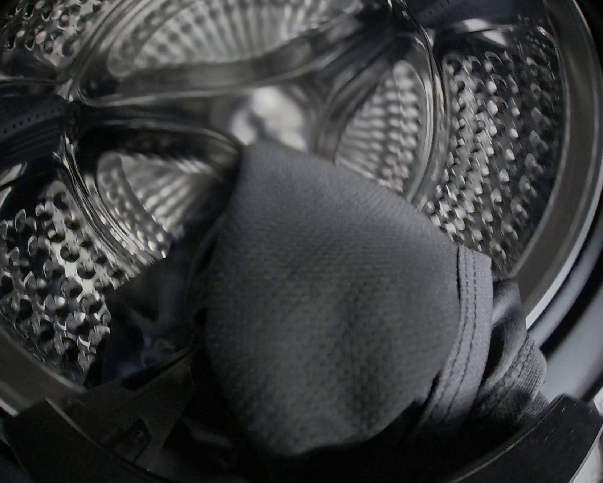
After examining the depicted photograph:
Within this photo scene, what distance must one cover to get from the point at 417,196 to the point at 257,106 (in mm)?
263

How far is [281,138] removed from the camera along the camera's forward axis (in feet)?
0.574

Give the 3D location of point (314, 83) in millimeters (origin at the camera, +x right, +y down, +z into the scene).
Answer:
(12, -150, 148)

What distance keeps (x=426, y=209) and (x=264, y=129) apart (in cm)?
25.7

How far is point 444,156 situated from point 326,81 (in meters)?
0.199

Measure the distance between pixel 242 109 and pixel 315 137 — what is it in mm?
76

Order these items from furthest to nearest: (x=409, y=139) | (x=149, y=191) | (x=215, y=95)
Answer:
(x=409, y=139) > (x=149, y=191) > (x=215, y=95)

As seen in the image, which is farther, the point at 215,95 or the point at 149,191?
the point at 149,191

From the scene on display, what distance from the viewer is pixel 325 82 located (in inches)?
5.87

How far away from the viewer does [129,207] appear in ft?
0.590

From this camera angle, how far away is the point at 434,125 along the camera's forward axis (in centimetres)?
21.4

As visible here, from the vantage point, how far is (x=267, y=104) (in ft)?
0.508

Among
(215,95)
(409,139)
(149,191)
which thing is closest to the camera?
(215,95)

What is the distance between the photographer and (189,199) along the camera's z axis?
0.654 feet

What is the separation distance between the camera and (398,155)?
25.5cm

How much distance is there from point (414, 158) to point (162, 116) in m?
0.331

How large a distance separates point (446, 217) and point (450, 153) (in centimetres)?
9.2

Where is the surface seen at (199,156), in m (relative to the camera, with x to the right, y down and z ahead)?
(-0.106, -0.089, 0.173)

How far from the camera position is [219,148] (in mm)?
169

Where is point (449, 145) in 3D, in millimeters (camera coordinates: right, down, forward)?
(210, -139, 210)

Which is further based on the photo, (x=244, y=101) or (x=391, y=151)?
(x=391, y=151)

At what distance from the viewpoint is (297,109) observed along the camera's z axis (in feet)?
0.531

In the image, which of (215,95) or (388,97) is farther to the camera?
(388,97)
